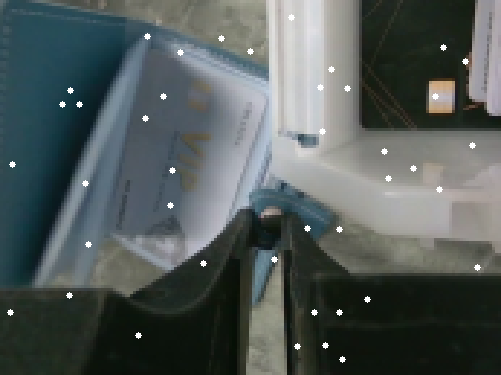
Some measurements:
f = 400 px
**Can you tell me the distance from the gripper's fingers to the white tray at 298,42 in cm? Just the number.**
6.4

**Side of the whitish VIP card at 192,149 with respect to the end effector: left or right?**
left

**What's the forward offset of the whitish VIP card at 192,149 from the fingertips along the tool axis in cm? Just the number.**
2.8

